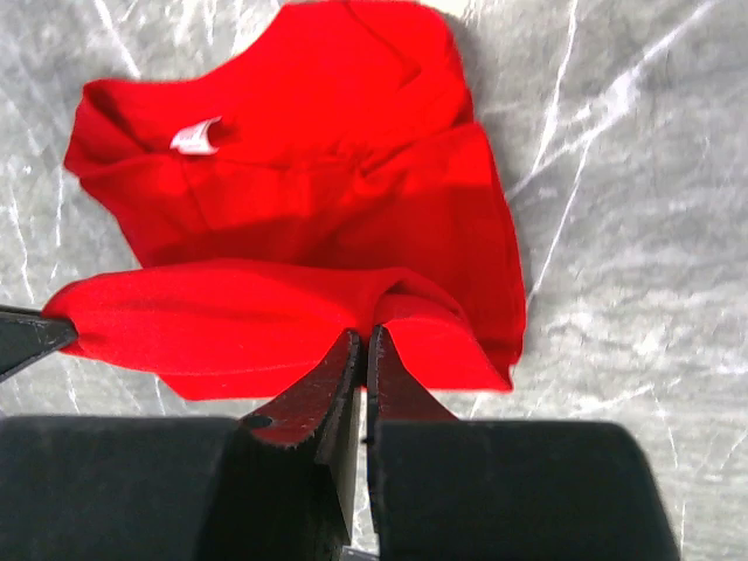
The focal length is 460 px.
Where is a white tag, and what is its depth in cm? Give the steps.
Pixel: (191, 140)
Endpoints: (195, 125), (195, 154)
Size in the image = 154 - 125 = 29 px
Actual size: about 1.7 cm
Distance = focal length * actual size / size in the image = 460 * 1.7 / 29 = 27.0 cm
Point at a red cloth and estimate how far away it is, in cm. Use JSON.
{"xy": [348, 181], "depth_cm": 25.6}
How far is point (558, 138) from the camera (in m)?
0.216
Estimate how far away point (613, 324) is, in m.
0.255
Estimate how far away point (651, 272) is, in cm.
23.3
